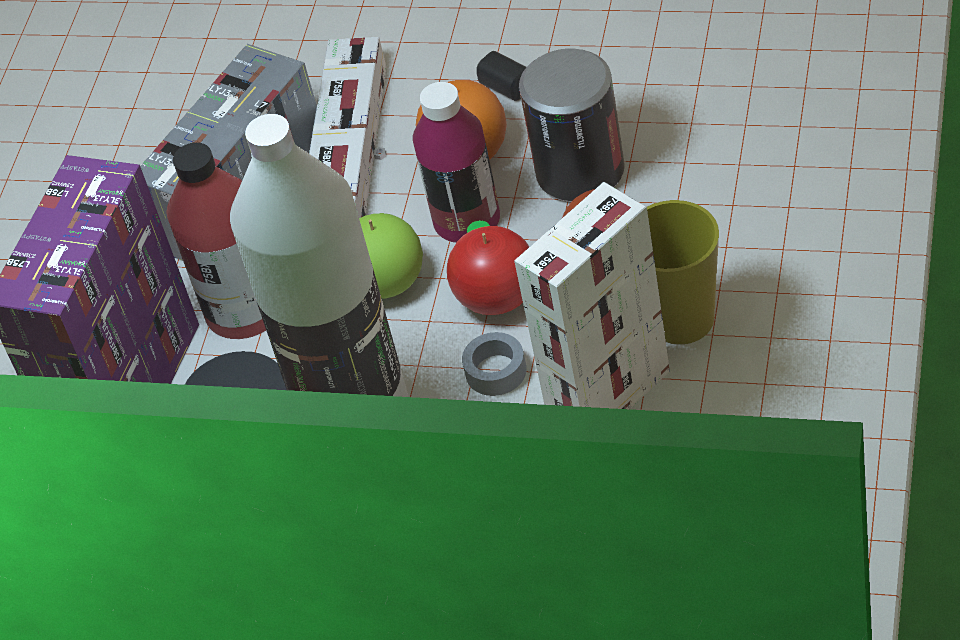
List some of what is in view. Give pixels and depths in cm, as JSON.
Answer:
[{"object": "bottle", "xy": [453, 163], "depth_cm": 185.7}]

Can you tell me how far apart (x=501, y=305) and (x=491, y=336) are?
0.026 meters

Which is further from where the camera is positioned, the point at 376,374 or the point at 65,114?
the point at 65,114

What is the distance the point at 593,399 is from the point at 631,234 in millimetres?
142

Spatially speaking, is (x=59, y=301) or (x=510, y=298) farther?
(x=510, y=298)

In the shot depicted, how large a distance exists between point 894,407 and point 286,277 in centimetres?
46.6

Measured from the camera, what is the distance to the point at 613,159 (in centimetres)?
191.7

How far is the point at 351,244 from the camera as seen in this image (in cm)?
165.7

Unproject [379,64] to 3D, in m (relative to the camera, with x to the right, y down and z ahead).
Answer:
(-0.087, -0.221, 2.046)

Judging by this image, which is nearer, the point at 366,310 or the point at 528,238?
the point at 366,310

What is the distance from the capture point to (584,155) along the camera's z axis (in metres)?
1.893

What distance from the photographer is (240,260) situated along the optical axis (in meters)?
1.833

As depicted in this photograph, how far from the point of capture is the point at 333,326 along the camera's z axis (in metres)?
1.691

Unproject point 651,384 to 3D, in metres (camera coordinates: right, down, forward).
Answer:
(0.131, 0.049, 1.798)

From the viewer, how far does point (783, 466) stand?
108.5 cm

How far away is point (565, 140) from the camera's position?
6.164 feet

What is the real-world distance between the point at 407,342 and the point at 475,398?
0.083 metres

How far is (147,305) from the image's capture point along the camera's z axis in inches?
71.52
